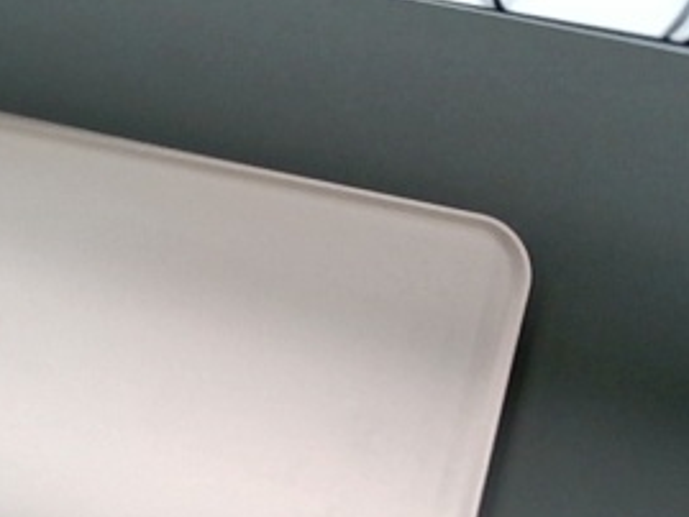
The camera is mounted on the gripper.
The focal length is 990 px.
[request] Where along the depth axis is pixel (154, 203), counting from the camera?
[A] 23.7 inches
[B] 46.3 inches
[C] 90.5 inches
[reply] [A]
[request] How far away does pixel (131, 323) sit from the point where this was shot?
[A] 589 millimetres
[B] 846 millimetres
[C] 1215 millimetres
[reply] [A]
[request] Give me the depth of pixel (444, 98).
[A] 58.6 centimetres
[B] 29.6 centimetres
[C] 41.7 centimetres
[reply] [A]
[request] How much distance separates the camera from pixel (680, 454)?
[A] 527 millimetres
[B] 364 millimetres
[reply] [A]
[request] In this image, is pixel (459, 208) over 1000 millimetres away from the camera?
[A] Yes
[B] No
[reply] [B]
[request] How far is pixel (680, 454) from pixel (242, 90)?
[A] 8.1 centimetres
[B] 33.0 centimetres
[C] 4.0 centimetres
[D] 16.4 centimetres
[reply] [B]
